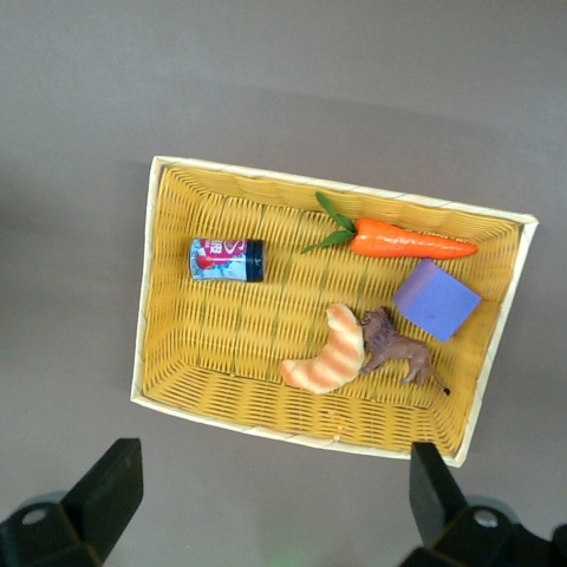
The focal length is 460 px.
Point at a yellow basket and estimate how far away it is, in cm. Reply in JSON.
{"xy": [215, 339], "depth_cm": 56.1}
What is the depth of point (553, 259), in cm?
52.4
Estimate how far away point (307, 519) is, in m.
0.620
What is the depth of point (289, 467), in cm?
60.2
